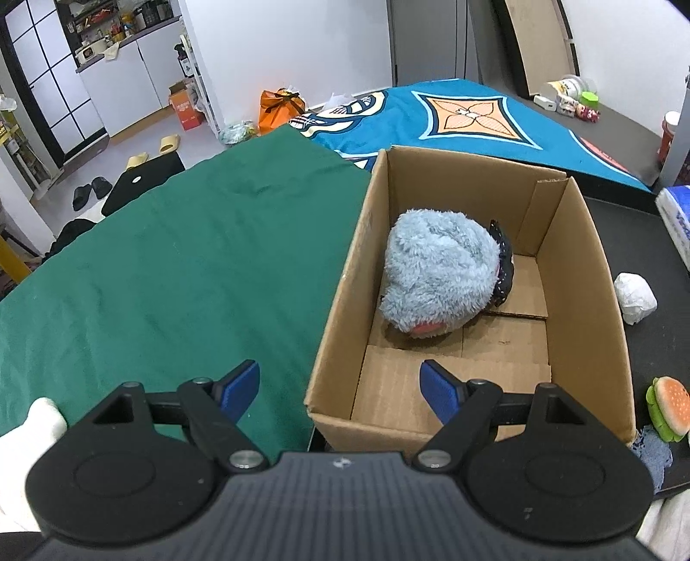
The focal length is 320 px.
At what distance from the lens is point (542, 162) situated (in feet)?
1.151

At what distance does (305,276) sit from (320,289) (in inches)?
0.86

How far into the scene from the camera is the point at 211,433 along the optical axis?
0.067 m

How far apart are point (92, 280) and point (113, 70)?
2.257 metres

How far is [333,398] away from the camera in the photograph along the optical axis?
0.149 m

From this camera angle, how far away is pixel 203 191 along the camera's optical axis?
406 mm

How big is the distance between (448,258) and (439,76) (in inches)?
54.63

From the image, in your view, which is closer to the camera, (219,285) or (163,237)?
(219,285)

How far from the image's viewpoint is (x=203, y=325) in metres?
0.280

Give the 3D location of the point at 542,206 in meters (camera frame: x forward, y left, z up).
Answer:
(0.207, -0.157, 0.063)

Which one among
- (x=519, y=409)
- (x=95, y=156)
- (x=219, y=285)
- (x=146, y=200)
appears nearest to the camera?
(x=519, y=409)

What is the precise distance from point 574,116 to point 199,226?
31.05 inches

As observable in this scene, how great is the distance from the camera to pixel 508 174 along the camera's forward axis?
0.198 metres

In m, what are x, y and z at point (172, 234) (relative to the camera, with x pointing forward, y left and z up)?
(0.363, 0.211, 0.068)

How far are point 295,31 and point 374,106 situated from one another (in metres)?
1.008

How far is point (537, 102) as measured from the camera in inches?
21.02

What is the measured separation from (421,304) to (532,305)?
0.372 ft

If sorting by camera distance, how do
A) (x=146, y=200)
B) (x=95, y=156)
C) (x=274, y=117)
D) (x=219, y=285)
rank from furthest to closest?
(x=95, y=156) > (x=274, y=117) > (x=146, y=200) > (x=219, y=285)

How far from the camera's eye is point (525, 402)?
0.273 feet

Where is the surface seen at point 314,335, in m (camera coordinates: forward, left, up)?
(0.257, 0.020, -0.038)

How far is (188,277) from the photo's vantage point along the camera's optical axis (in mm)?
317

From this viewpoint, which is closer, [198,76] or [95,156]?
[198,76]

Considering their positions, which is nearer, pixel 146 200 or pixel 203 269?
pixel 203 269
